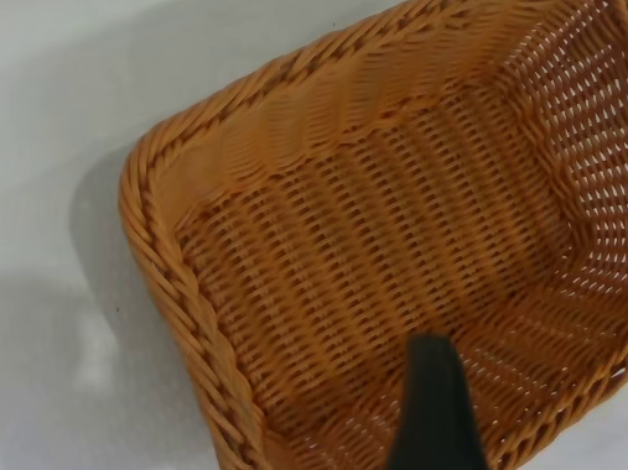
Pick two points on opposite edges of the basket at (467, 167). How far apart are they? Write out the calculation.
True span ≈ 20.6 cm
Edge pixels: (351, 27), (526, 459)
Span in the image = √((526 − 351)² + (459 − 27)²) = 466 px
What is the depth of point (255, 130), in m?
0.339
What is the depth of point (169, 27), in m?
0.393
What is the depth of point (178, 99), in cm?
39.0
